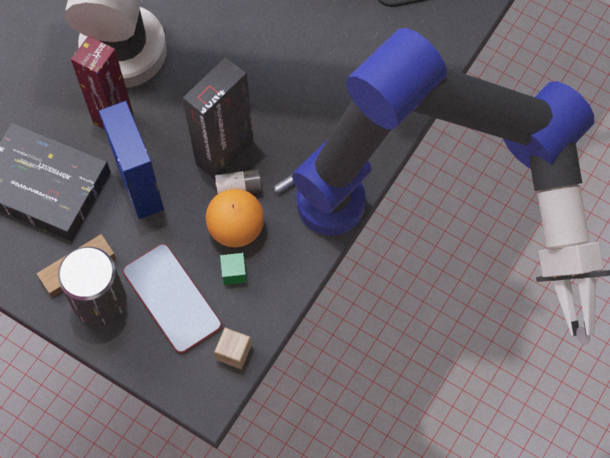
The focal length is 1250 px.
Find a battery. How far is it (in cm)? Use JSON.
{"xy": [239, 182], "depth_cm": 172.7}
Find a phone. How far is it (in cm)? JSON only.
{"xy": [172, 298], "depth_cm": 168.7}
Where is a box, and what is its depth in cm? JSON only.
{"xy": [48, 181], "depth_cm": 172.6}
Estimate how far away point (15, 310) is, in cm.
169.1
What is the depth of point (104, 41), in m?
1.756
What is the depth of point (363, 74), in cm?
127.1
